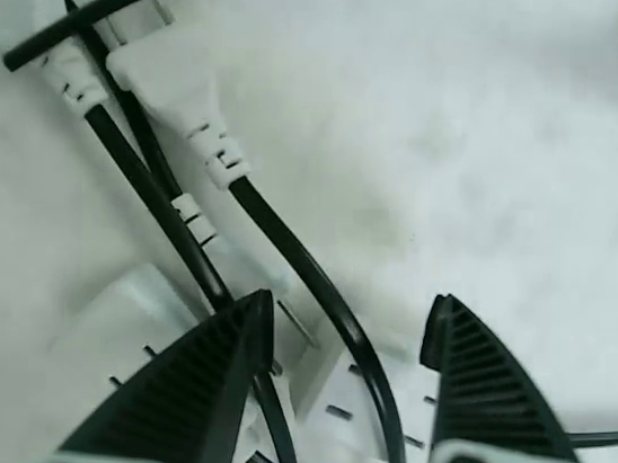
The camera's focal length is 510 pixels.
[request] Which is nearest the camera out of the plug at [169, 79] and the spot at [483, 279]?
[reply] The plug at [169, 79].
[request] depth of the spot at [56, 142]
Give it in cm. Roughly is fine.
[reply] 13 cm.
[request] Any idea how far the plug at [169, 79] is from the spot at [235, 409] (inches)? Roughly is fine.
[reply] 3 in.
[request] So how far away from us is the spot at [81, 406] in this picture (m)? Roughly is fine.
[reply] 0.14 m.
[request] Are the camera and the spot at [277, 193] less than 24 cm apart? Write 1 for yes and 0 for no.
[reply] 1
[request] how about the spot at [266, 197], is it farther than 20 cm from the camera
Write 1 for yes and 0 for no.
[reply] 0
